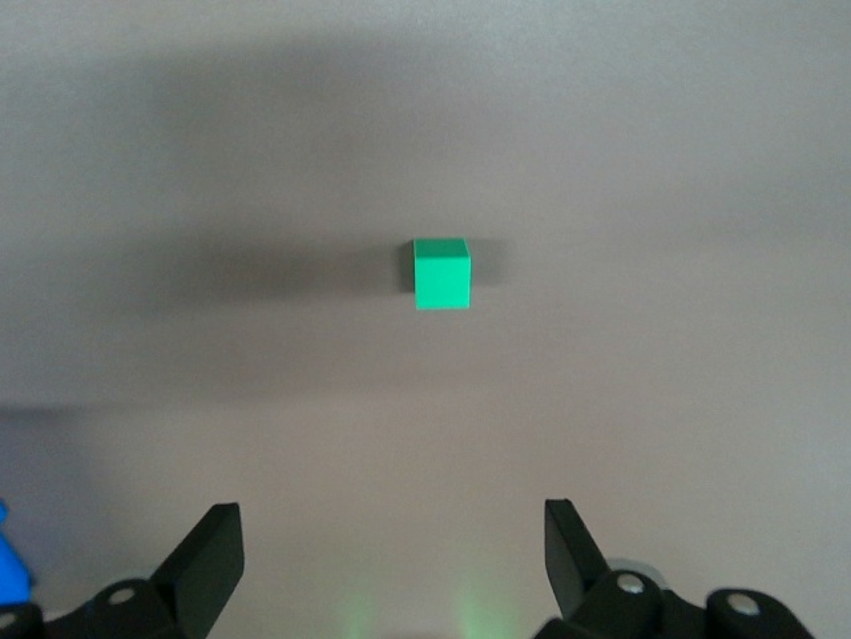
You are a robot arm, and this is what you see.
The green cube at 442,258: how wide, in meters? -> roughly 0.035 meters
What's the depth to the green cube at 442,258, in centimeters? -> Estimated at 31.9 centimeters.
